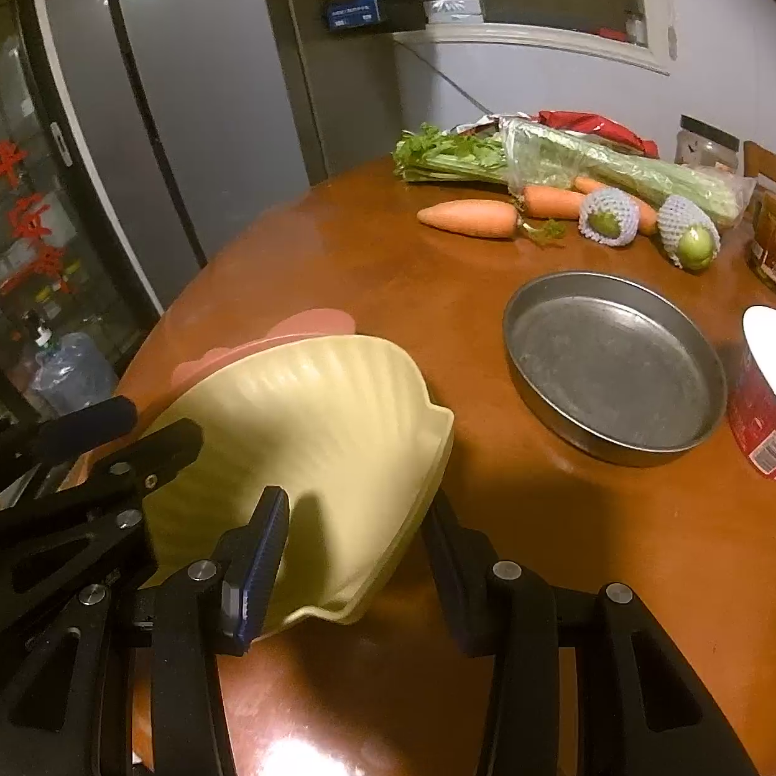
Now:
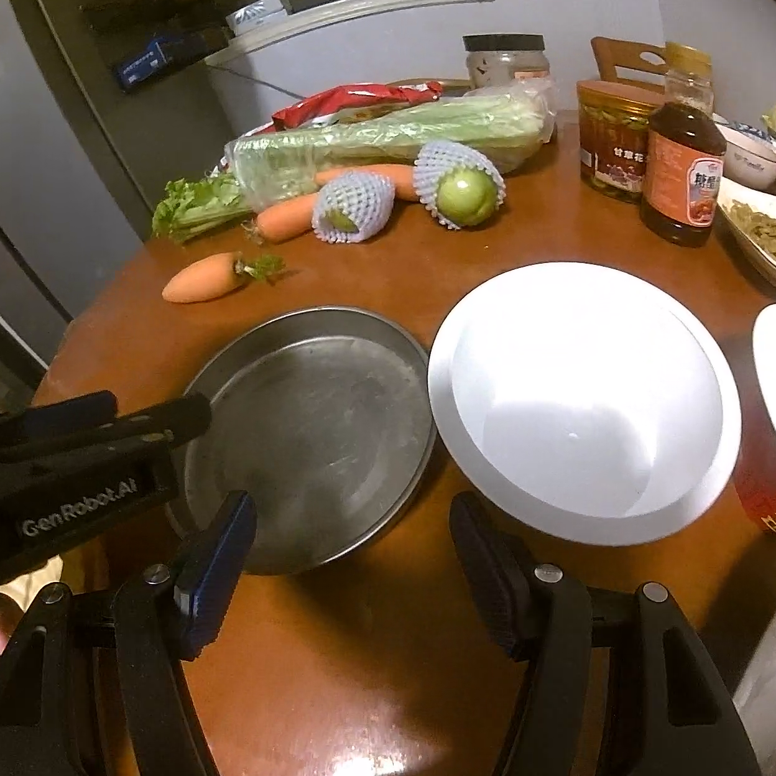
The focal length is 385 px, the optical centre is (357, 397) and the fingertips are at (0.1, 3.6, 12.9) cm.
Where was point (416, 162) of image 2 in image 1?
[663, 204]
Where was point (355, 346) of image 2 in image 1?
[641, 320]
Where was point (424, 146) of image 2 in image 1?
[670, 195]
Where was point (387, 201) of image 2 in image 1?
[636, 224]
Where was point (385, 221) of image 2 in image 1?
[632, 239]
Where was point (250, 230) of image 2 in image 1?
[515, 196]
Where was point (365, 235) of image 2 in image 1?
[619, 243]
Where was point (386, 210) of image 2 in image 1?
[635, 231]
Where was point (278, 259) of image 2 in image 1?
[562, 230]
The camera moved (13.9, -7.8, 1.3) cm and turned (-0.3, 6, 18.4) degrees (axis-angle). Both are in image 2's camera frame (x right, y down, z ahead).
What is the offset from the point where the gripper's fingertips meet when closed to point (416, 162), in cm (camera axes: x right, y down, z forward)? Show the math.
Match in image 1: (663, 204)
Lens distortion: too large to triangulate
Estimated depth: about 23.5 cm
Right of the camera: about 4.2 cm
Down from the camera: about -16.8 cm
From the fingertips = (right, down, depth) - fingertips = (4.2, -16.8, 23.5) - (0.1, 3.6, 12.9) = (4.1, -20.4, 10.6) cm
Is that point where the fingertips would close? no
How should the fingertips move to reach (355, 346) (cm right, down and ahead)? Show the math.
Match in image 1: (641, 320)
Lens distortion: too large to triangulate
Estimated depth: about 19.8 cm
Right of the camera = (x - centre x) * depth / focal length = (355 - 357) * 19.8 / 385 = -0.1 cm
Down from the camera = (y - centre y) * depth / focal length = (346 - 397) * 19.8 / 385 = -2.6 cm
From the fingertips = (right, down, depth) - fingertips = (-0.1, -2.6, 19.8) - (0.1, 3.6, 12.9) = (-0.2, -6.2, 6.9) cm
Is that point where the fingertips would close? no
